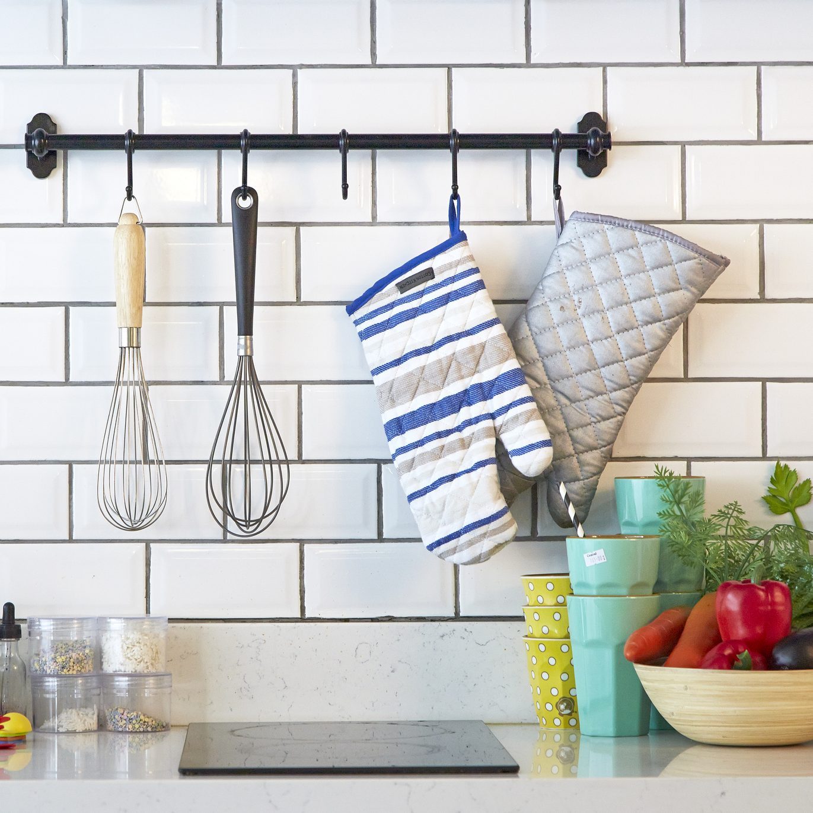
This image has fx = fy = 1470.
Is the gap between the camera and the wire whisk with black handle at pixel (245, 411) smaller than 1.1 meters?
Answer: no
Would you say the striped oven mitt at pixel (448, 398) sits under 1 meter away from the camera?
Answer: no
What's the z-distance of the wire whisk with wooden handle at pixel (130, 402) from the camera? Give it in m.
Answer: 1.42 meters
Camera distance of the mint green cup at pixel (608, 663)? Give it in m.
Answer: 1.28 meters
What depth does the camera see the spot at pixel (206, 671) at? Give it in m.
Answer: 1.39 meters
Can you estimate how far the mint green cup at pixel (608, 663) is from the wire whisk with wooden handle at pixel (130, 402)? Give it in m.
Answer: 0.52 meters
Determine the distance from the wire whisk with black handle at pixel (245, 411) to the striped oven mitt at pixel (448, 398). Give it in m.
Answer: 0.20 meters
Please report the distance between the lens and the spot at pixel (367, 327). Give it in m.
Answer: 1.38 meters
